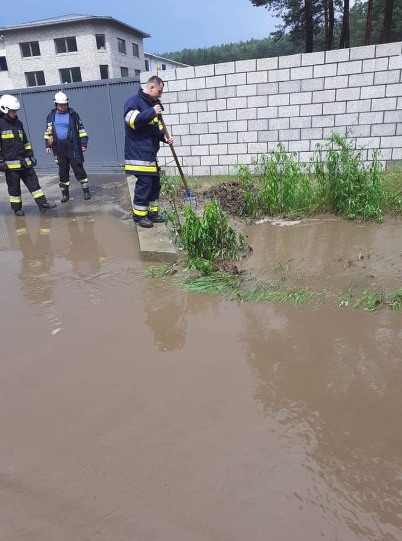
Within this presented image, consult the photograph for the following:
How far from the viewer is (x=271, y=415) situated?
2.24m

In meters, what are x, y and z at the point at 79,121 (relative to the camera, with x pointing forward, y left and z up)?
(7.46, 2.18, 2.69)

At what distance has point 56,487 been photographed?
188 cm

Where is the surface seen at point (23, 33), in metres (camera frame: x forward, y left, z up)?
(33.03, 14.13, 18.89)

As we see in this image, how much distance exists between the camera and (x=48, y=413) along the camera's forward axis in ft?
7.68

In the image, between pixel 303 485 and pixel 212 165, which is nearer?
pixel 303 485

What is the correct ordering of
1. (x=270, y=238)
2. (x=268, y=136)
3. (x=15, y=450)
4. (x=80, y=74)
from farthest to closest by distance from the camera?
(x=80, y=74), (x=268, y=136), (x=270, y=238), (x=15, y=450)

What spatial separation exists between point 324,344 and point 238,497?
136 cm

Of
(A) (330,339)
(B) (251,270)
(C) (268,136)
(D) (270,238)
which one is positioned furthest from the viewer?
(C) (268,136)

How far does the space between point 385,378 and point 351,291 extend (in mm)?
1196

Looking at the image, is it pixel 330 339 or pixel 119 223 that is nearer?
pixel 330 339

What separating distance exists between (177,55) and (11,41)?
43843 millimetres

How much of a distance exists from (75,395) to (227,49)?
7716 centimetres

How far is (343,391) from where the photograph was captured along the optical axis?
7.81 ft

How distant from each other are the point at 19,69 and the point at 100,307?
37475 millimetres

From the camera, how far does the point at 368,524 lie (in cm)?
166

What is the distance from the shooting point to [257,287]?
376 cm

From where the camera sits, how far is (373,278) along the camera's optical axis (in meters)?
3.77

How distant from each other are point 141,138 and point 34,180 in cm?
287

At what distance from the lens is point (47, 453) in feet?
6.77

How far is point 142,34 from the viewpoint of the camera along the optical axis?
36.6 metres

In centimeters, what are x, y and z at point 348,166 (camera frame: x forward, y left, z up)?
(543, -194, 136)

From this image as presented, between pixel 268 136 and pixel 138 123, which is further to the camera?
pixel 268 136
